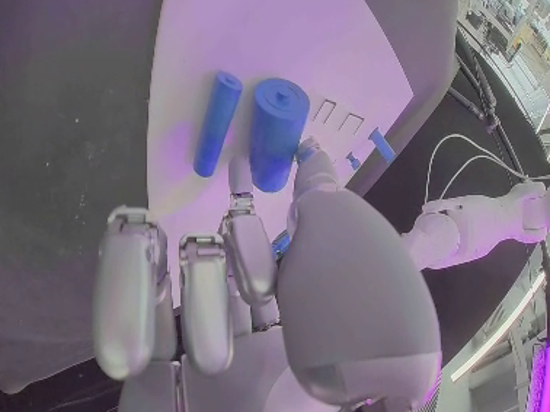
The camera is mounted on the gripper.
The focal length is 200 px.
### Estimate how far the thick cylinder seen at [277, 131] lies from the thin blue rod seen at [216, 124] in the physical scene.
About 34 mm

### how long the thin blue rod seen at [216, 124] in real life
About 51 mm

